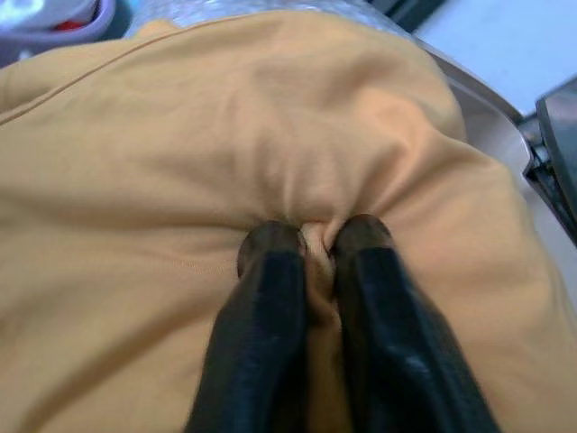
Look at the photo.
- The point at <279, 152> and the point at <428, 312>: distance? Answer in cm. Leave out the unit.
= 5.4
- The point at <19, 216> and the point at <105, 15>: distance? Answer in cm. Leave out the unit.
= 46.9
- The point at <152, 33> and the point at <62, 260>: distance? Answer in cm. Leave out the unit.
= 8.0
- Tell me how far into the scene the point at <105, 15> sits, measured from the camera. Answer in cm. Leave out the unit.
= 46.7
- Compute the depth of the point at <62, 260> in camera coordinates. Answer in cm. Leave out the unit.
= 9.6
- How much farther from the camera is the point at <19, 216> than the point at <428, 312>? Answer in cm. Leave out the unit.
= 3.7
